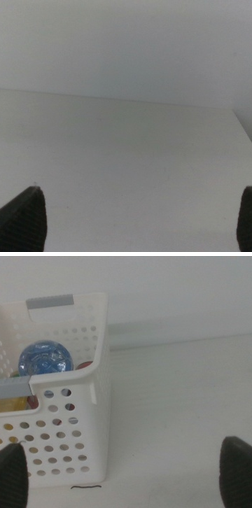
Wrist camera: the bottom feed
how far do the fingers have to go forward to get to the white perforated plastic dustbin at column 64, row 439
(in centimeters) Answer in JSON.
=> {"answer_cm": 13.8}
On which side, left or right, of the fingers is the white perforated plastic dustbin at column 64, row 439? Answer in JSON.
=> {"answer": "left"}
